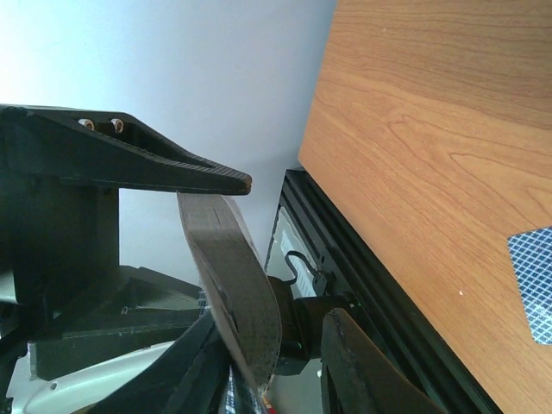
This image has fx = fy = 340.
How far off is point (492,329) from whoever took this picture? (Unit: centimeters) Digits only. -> 21.7
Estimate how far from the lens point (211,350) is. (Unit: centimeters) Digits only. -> 7.9
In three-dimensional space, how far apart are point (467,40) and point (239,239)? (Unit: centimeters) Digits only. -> 25.1
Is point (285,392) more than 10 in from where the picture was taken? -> Yep.
